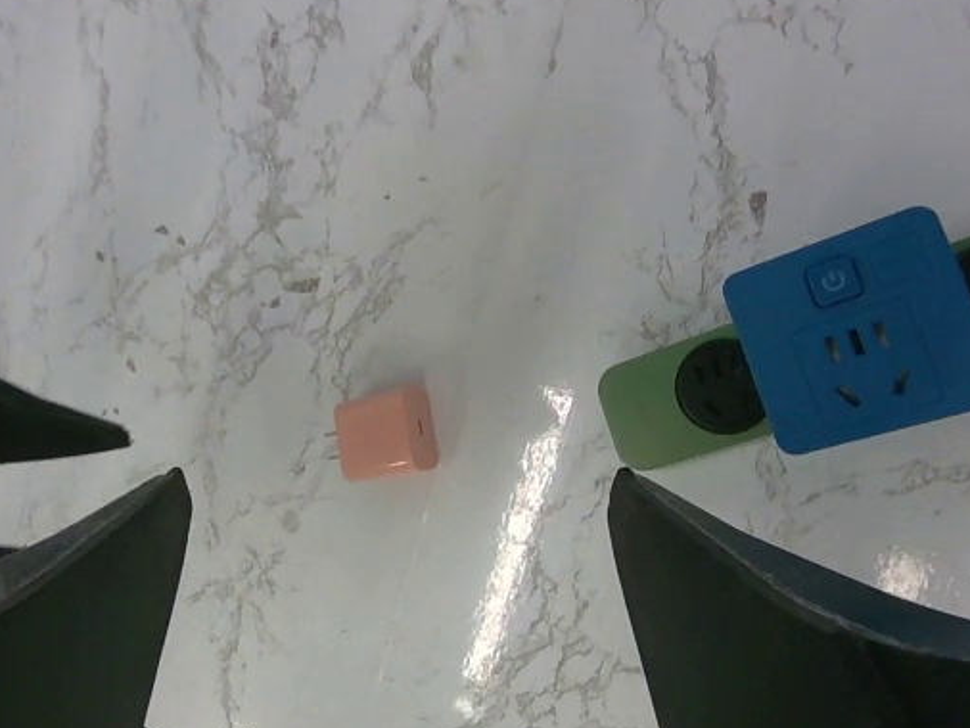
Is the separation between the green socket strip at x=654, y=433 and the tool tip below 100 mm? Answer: No.
